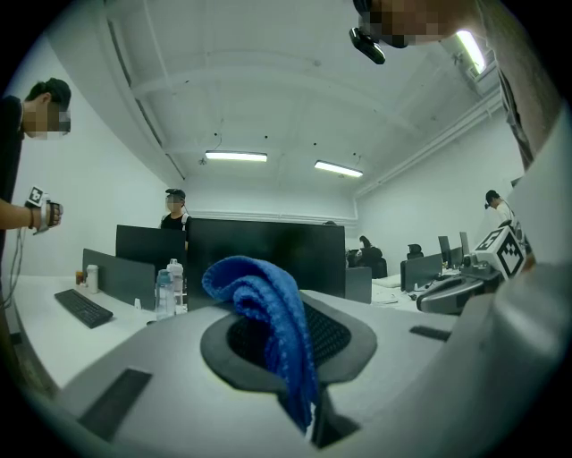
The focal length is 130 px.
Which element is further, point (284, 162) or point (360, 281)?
point (284, 162)

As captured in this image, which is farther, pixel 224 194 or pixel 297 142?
pixel 224 194

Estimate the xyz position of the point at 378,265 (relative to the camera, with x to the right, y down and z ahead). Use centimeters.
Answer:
(122.2, 50.3, 152.4)

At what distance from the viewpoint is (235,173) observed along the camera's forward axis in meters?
3.487

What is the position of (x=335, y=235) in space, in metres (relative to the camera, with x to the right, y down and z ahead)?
(0.211, 0.037, 0.540)

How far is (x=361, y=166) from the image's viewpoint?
3249mm

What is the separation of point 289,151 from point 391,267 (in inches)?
150.88

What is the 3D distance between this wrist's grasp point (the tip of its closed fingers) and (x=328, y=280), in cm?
45.8

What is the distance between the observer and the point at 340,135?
2.410 meters

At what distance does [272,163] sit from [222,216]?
1841 mm

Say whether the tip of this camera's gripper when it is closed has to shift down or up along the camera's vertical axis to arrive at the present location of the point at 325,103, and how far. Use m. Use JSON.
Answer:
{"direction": "up", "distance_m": 2.144}

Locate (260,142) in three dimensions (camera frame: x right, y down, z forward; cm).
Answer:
(-53.2, -184.5, 266.1)

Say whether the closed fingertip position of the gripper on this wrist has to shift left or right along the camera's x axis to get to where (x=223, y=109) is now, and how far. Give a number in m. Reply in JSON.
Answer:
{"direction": "left", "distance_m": 1.085}

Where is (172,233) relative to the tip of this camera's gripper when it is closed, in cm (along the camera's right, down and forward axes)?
(-69.6, -1.5, 57.5)

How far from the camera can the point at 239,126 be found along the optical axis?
7.279 ft

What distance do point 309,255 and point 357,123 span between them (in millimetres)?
2948

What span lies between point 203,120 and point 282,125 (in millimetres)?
1547

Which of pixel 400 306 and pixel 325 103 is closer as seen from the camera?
pixel 400 306

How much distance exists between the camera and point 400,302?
2.091 feet

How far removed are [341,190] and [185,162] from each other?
4681 millimetres

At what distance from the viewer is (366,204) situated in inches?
147.83

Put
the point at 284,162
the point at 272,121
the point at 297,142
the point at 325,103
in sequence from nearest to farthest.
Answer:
the point at 325,103, the point at 272,121, the point at 297,142, the point at 284,162

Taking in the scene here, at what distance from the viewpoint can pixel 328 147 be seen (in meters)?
2.756

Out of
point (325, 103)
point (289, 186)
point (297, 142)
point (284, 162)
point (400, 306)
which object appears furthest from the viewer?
point (289, 186)

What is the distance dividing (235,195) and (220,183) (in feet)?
1.876

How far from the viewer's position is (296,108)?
190.8 cm

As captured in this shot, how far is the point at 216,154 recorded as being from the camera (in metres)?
2.172
